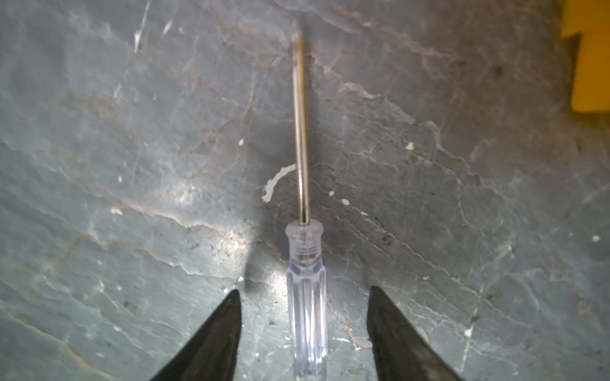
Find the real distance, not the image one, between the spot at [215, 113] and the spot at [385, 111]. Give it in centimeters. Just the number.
6.8
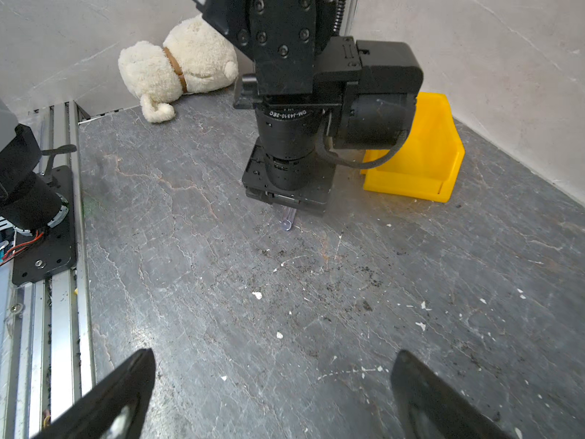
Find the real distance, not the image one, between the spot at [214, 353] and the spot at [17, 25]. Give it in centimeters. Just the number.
62.3
